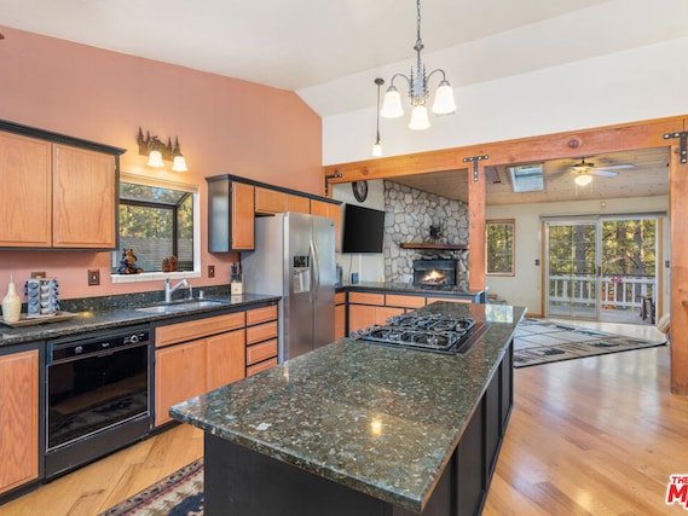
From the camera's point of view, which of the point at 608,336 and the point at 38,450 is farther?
the point at 608,336

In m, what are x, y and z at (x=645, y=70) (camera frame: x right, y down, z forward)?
(2.82, -1.76, 3.52)

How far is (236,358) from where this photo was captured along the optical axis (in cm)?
320

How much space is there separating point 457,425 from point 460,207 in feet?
25.8

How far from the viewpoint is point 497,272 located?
27.3ft

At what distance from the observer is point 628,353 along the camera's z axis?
489 cm

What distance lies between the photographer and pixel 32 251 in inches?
95.6

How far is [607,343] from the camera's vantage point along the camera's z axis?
5.38 m

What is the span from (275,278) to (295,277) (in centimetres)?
21

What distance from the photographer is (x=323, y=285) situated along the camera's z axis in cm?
422

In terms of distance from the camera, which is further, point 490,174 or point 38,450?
point 490,174

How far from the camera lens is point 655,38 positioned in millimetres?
3396

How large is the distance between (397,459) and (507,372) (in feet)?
7.28

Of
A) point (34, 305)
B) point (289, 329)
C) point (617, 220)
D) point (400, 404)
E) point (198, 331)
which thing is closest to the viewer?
point (400, 404)

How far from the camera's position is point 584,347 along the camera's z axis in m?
5.17

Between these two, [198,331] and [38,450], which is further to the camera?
[198,331]

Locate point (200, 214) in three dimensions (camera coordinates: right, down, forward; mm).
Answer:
(-1431, -432, 3636)

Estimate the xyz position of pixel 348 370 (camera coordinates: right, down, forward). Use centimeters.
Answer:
(2, 43, 142)

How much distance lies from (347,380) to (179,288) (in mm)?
2591

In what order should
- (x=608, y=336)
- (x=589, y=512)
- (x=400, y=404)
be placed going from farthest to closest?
(x=608, y=336), (x=589, y=512), (x=400, y=404)

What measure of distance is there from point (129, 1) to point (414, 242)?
5426 mm

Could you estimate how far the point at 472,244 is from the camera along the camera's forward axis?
14.3 ft

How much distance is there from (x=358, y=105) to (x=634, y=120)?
3.00m
